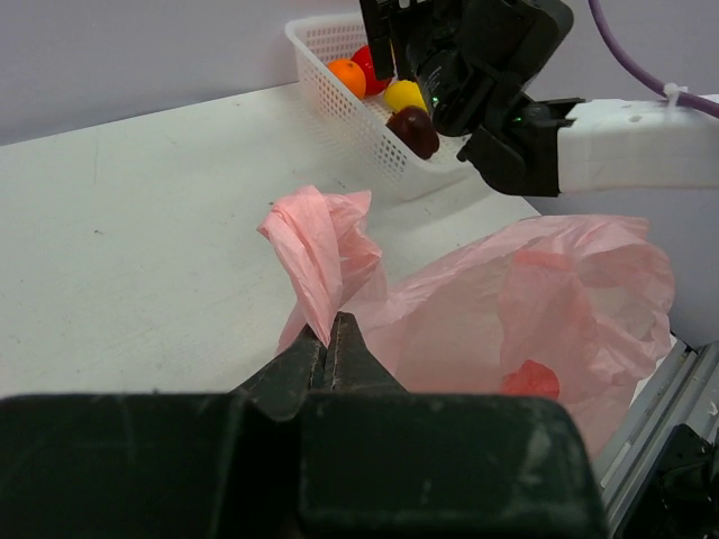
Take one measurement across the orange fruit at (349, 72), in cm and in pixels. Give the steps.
True size ~ 6.3 cm
Edges: (335, 60), (366, 88)
Size in pixels = sqrt((366 - 335)**2 + (88 - 60)**2) = 42 px
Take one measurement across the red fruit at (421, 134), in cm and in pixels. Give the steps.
True size ~ 8.0 cm
Edges: (399, 112), (436, 149)
Size in pixels = sqrt((436 - 399)**2 + (149 - 112)**2) = 52 px
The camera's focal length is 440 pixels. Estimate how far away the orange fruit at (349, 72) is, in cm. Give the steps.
Depth = focal length * true size / size in pixels = 440 * 6.3 / 42 = 66.0 cm
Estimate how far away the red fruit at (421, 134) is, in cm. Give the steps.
Depth = focal length * true size / size in pixels = 440 * 8.0 / 52 = 67.7 cm
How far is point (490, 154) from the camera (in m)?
0.339
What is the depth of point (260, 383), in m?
0.088
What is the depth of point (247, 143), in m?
0.635
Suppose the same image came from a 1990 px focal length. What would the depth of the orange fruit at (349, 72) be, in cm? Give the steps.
Depth = focal length * true size / size in pixels = 1990 * 6.3 / 42 = 298.5 cm
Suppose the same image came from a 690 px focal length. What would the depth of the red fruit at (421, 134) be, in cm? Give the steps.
Depth = focal length * true size / size in pixels = 690 * 8.0 / 52 = 106.2 cm
